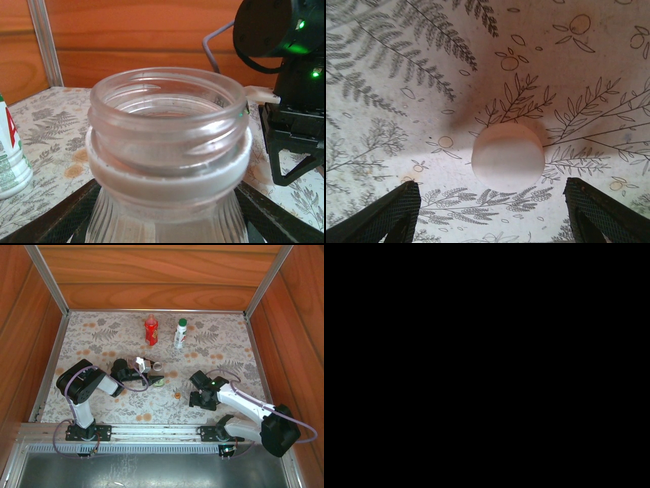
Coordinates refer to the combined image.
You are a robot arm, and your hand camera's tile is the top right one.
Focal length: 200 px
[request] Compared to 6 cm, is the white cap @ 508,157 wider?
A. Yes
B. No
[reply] B
